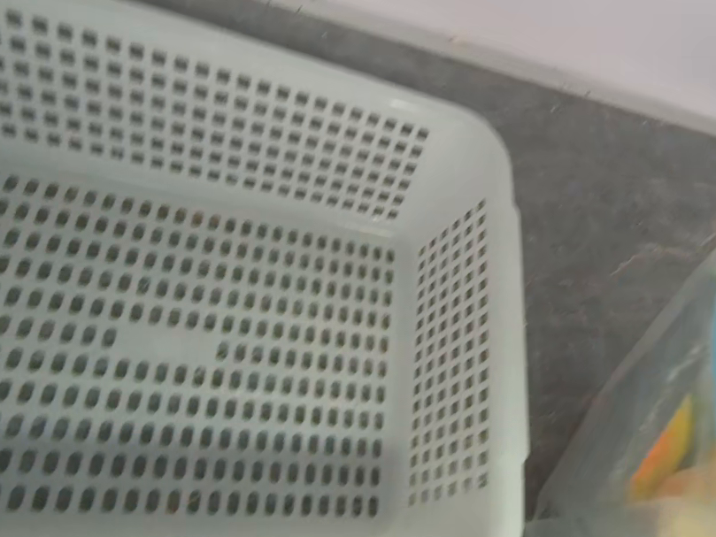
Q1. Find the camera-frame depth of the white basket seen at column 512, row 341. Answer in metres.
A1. 0.317 m.

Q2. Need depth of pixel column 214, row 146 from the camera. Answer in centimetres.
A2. 40.4 cm.

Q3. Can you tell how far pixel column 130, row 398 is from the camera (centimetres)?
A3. 37.6 cm.

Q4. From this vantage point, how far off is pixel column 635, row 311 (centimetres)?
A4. 47.1 cm.

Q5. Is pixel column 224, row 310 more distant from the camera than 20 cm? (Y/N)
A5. Y.

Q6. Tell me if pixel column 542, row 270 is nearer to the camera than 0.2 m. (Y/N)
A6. N.

